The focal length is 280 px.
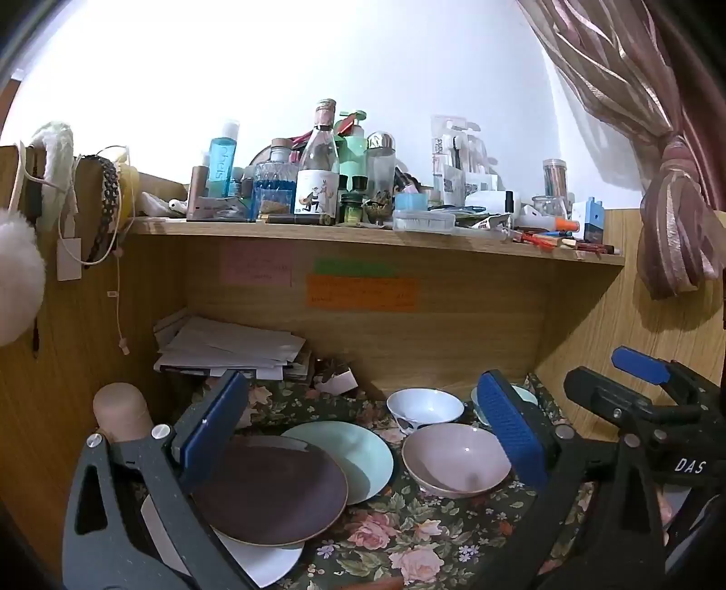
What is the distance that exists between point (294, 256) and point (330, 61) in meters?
0.432

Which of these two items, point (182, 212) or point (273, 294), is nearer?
point (182, 212)

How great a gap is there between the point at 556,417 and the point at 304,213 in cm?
57.0

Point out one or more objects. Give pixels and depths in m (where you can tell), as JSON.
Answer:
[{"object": "brown plate", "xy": [268, 494], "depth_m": 0.274}, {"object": "white plate", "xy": [268, 563]}, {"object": "green plate", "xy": [358, 459], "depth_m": 0.379}]

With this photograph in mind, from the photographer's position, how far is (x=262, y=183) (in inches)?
12.00

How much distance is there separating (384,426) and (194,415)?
46.3 centimetres

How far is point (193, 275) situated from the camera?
1.612 feet

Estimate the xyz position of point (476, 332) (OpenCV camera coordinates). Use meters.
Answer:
(0.239, 0.084, 0.549)

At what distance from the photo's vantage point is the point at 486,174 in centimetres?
44.9

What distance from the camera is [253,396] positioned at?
38.6 cm

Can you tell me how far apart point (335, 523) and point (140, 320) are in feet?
1.332

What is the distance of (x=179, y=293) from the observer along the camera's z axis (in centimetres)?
47.2

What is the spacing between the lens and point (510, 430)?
0.245 ft

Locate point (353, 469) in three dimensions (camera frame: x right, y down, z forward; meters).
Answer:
(-0.014, 0.263, 0.355)

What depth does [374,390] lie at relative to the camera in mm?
557

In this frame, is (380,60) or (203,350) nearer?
(203,350)

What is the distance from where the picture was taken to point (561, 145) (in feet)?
1.590

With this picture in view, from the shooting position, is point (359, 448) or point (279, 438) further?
point (359, 448)
